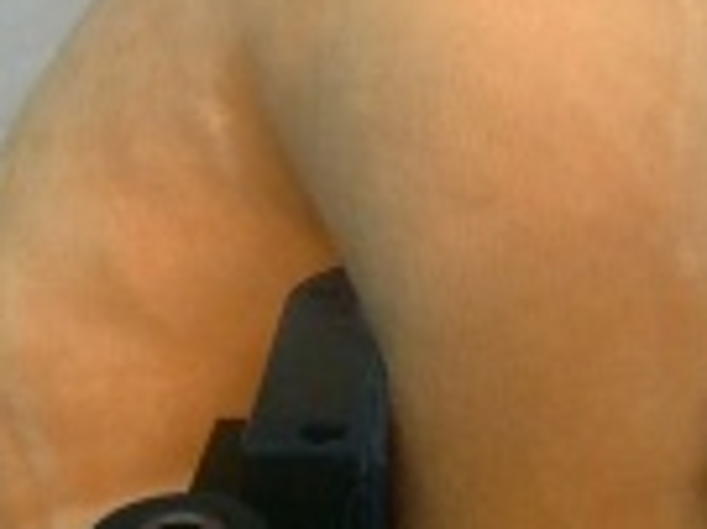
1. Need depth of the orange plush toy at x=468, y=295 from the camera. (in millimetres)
I'd say 83mm.
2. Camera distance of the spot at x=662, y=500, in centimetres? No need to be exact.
It's 8cm away.
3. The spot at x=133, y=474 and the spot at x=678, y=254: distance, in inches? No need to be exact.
Close to 2in.
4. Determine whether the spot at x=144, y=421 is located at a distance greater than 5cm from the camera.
Yes.
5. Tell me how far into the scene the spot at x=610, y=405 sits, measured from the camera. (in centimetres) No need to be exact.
I'd estimate 8cm.
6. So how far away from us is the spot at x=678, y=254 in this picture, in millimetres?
It's 84mm away.
